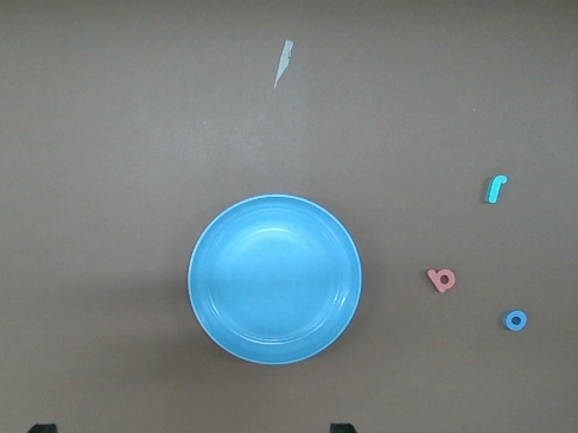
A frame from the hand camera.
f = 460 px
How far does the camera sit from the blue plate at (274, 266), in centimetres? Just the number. 54.3
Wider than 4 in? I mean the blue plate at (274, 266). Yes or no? yes
